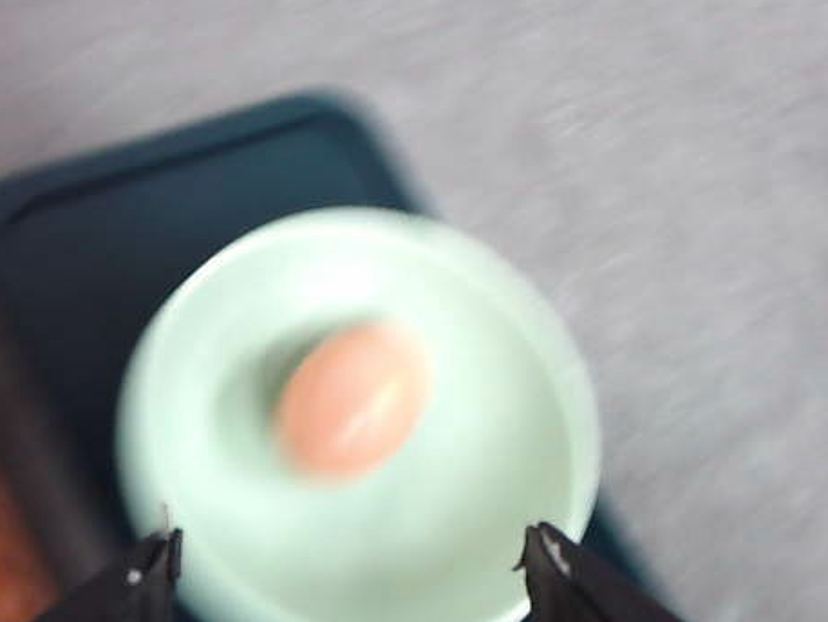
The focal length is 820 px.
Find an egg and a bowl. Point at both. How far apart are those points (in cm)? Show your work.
Egg: pixel (351, 404), depth ~ 28.2 cm
Bowl: pixel (371, 579), depth ~ 26.6 cm
Difference across the image ~ 5.6 cm
Depth difference = 28.2 - 26.6 = 1.6 cm
Distance = sqrt(difference across the image**2 + depth difference**2) = sqrt(5.6**2 + 1.6**2) = 5.8 cm
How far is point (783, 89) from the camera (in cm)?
42.2
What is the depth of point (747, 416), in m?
0.350
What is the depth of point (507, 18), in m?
0.391
